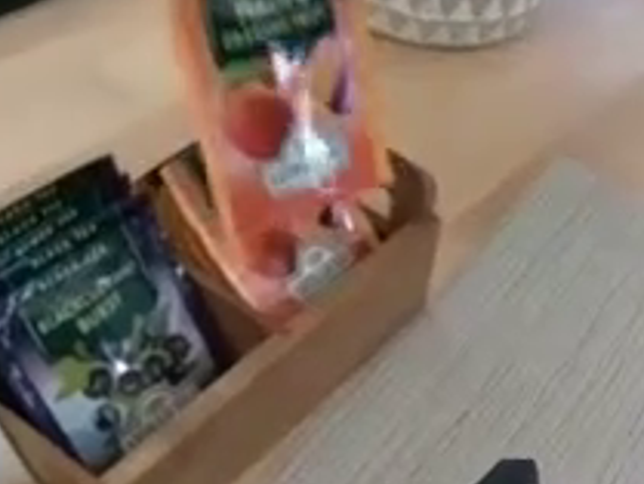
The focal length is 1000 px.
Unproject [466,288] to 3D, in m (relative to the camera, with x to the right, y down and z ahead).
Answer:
(0.062, 0.020, 0.416)

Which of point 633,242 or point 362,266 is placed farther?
point 633,242

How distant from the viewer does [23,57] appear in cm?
49.9

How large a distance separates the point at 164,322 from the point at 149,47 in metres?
0.216

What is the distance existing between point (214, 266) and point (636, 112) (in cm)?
28.0

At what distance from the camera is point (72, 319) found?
317 mm

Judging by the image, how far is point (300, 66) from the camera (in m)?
0.304

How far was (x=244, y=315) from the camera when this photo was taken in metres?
0.339

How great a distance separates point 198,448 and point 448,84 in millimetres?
273

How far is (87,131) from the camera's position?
18.35 inches

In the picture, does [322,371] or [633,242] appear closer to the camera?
[322,371]

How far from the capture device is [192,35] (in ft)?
0.938

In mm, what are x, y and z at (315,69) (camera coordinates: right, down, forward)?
(0, -51, 307)

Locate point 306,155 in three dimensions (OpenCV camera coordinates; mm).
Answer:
(-3, -26, 315)

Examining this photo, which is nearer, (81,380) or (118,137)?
(81,380)

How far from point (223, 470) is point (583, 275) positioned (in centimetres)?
18.4

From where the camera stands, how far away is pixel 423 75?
20.52 inches

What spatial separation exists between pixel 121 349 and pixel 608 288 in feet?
0.689

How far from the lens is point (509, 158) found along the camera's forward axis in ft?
1.574

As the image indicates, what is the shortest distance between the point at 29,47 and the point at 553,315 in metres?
0.276

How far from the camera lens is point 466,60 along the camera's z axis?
53.4 centimetres
